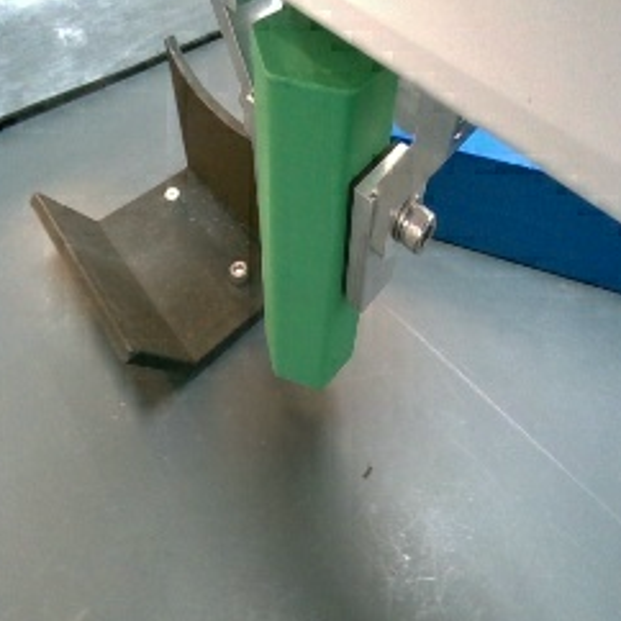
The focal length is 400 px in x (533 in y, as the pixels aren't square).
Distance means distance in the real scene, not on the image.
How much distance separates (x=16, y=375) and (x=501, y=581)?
0.790 feet

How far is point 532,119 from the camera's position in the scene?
0.219 feet

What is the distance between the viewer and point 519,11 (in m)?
0.063

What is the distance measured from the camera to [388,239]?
0.118m

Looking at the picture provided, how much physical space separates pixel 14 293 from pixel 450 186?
265mm

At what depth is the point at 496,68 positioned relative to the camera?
0.067m

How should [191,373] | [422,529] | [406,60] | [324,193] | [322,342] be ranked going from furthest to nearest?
[191,373]
[422,529]
[322,342]
[324,193]
[406,60]

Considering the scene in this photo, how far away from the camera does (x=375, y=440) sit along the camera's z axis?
189 millimetres

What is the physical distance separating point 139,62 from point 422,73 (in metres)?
0.388

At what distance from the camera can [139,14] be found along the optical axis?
38.4 cm

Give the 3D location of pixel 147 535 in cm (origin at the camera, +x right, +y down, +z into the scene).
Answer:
(-6.9, 7.1, 16.5)

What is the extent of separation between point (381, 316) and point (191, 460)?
0.116 m

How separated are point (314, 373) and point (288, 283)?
3.5 cm

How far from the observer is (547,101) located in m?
0.065

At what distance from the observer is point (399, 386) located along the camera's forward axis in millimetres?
204

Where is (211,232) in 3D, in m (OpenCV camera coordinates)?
(-0.063, -0.037, 0.253)

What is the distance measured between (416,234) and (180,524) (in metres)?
0.132

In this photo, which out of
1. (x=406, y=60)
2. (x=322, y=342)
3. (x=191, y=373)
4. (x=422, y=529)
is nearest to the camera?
(x=406, y=60)

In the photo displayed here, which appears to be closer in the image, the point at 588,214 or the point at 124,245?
the point at 588,214

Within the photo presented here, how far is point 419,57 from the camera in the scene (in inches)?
2.91

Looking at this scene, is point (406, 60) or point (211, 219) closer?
point (406, 60)

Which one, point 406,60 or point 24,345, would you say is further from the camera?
point 24,345

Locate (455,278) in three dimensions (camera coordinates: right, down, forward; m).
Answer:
(0.088, -0.015, 0.244)
